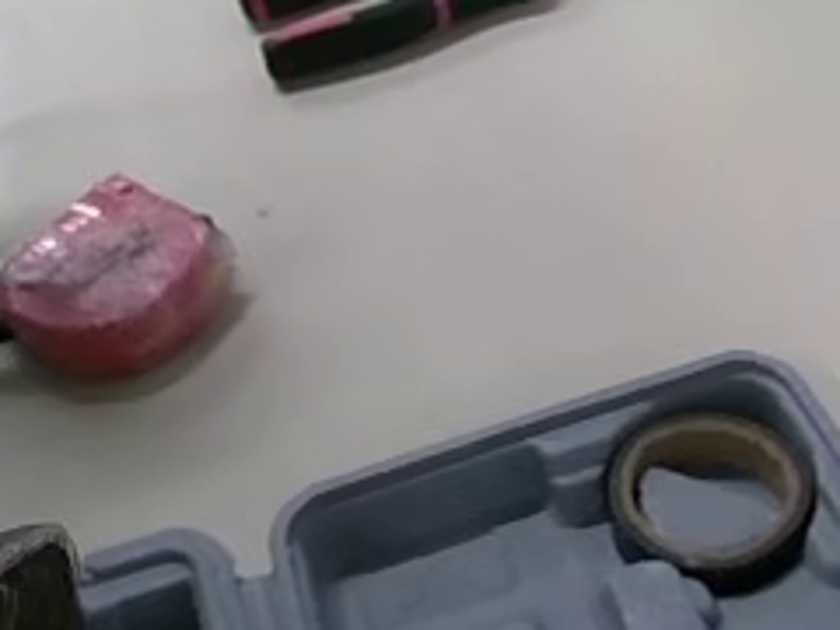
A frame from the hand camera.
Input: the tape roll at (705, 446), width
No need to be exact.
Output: 4 centimeters.
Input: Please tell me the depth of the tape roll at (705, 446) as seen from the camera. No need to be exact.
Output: 30 centimeters.
